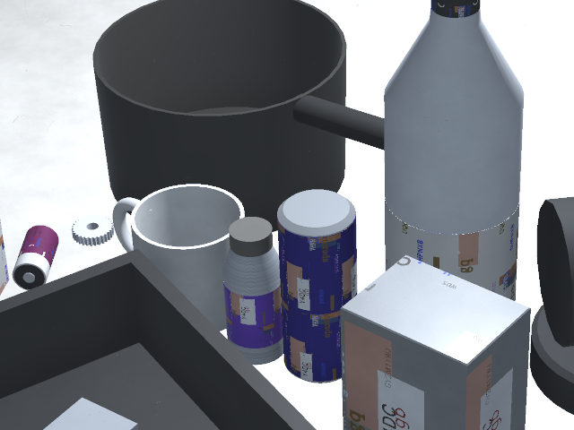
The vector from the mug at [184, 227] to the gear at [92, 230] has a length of 0.1 meters.
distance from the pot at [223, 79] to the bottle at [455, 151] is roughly 0.5 meters
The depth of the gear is 1.5 meters.
